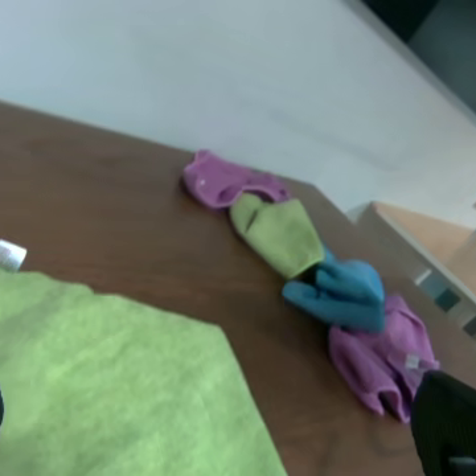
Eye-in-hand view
Input: Looking at the image, how far left or right of the fingertips is the white tag at <9, 253>?
[A] left: 0.145m
[B] right: 0.145m
Output: A
Input: you're the gripper. is the cloth at <127, 401> less than 0.11m from your fingertips?
[A] No
[B] Yes
Output: A
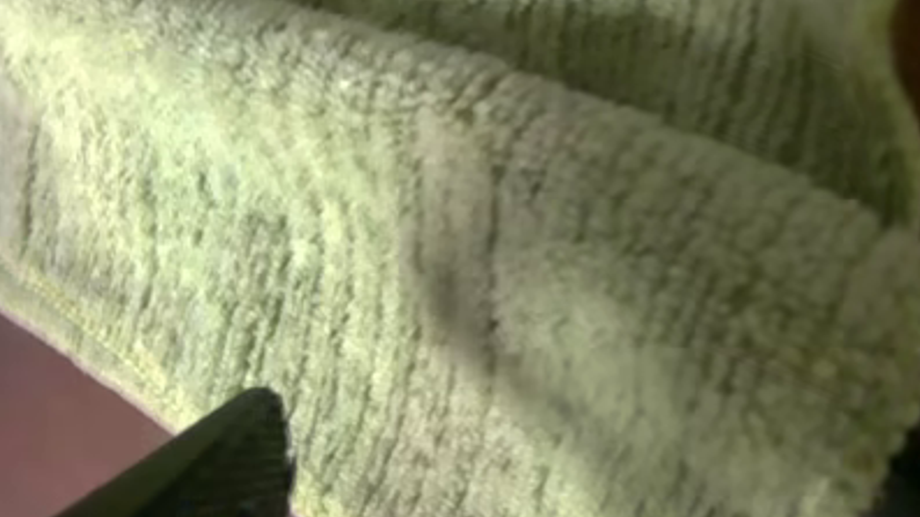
Input: Looking at the image, how far left or right of the fingertips is the cloth at <404, 133>?
Output: Left: 0.017m.
